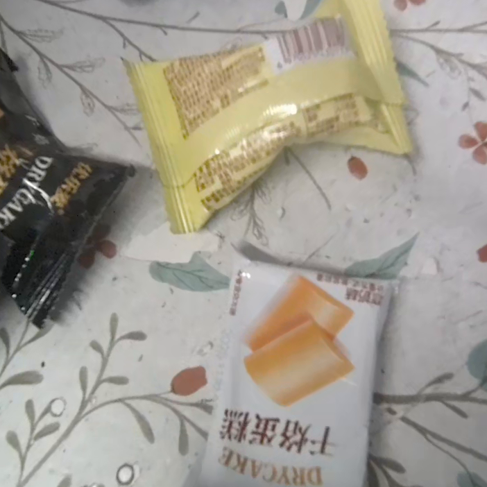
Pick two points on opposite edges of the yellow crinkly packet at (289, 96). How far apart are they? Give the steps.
Physical span ≈ 7.9 cm
Opposite edges: (152, 147), (393, 59)
Apparent span = √((393 − 152)² + (147 − 59)²) = 257 px
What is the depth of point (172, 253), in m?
0.154
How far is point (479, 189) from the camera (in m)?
0.152
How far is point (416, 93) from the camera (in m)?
0.162
